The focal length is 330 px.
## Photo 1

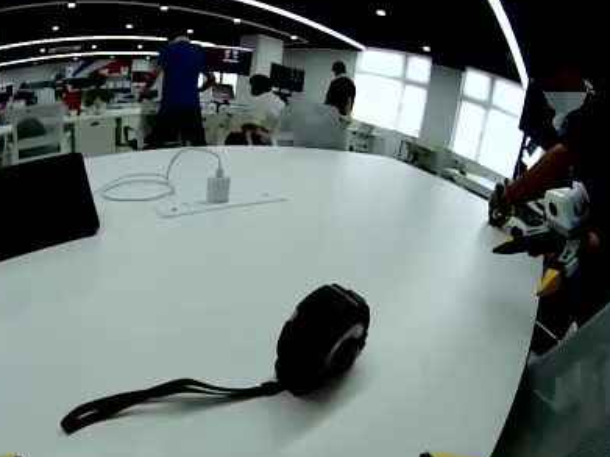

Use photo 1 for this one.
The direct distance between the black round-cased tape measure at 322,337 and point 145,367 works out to 6.1 inches.
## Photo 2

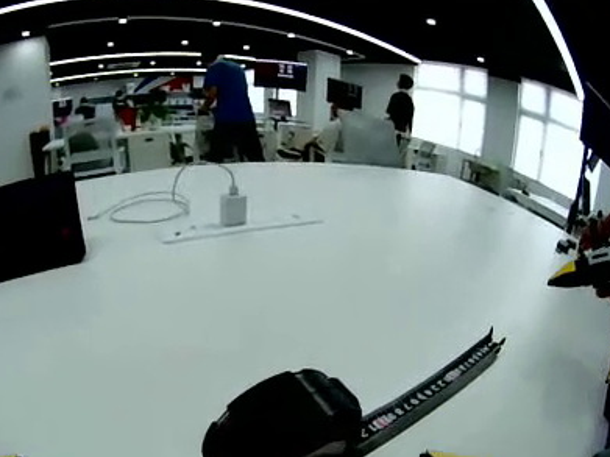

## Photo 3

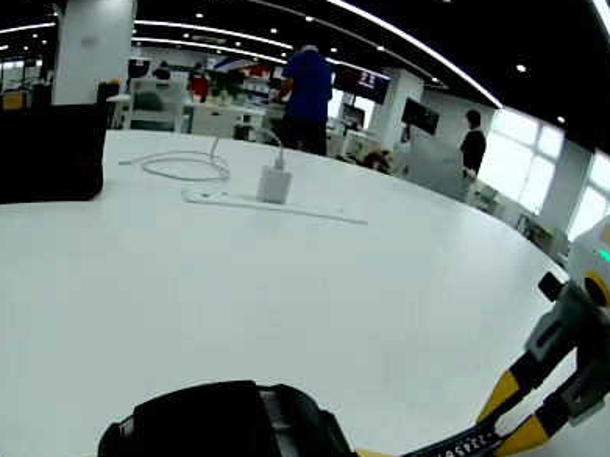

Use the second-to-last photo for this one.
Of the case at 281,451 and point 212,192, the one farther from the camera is point 212,192.
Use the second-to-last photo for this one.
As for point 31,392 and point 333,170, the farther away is point 333,170.
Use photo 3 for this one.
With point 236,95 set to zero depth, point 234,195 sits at -122.9 inches.
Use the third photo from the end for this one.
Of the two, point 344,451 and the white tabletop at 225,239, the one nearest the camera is point 344,451.
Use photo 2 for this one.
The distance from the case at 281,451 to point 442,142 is 260.3 inches.
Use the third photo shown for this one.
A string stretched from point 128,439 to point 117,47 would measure 239.5 inches.
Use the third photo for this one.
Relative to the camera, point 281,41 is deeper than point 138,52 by 30.6 inches.
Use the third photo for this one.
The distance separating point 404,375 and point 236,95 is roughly 151.6 inches.
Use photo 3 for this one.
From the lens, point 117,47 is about 171.2 inches away.
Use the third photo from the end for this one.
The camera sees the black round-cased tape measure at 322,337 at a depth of 9.4 inches.
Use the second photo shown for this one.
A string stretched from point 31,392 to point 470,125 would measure 255.5 inches.
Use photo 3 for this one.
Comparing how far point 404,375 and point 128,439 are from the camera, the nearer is point 128,439.
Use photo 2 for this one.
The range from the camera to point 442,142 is 231.6 inches.
